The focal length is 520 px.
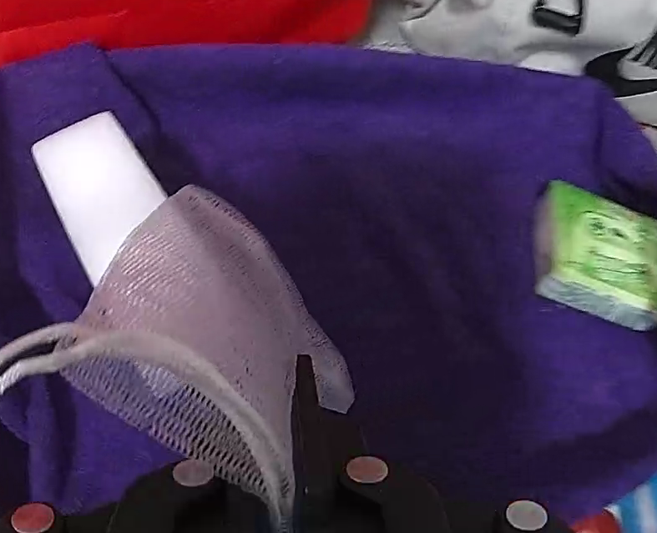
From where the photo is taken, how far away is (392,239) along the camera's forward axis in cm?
21.6

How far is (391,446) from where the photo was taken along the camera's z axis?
17.3cm

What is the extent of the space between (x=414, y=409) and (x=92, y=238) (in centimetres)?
12.6

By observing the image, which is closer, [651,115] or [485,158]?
[485,158]

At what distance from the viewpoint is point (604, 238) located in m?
0.212

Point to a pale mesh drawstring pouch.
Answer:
(199, 319)

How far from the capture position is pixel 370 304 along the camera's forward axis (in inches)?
7.82

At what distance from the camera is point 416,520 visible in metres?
0.070

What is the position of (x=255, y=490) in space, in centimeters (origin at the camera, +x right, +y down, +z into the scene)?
(-1.2, 3.9, 8.1)

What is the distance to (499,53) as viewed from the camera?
25.1 centimetres

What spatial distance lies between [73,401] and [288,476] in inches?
3.95

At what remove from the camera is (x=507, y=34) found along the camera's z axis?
0.791ft

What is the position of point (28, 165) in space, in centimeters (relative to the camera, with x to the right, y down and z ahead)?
(-11.7, -3.9, 17.4)

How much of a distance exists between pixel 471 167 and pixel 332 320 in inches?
4.45

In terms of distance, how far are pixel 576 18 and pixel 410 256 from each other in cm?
16.2

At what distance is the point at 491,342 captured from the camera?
202mm

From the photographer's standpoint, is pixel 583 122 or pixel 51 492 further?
pixel 583 122
